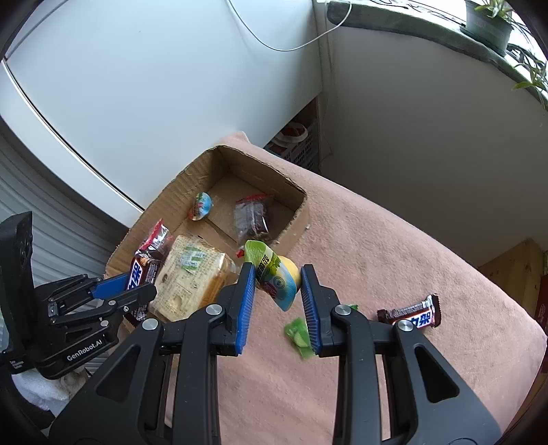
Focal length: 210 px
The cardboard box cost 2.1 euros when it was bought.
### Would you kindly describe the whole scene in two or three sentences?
A gripper with two blue fingers is over a pale pinkish tabletop, with a colourful wrapped item between its fingertips. Beside it is an open cardboard box containing several wrapped items, and a couple more wrapped items lie on the table. Pale panels surround the work area, and a potted plant is visible in the background.

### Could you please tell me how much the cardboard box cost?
The cardboard box cost 2.1 euros.

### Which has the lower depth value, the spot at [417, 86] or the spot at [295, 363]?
spot at [295, 363]

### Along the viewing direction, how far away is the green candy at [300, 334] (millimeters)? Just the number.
203

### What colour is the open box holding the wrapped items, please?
The open box is brown.

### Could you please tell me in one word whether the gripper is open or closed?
Open

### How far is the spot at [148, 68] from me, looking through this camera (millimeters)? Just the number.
204

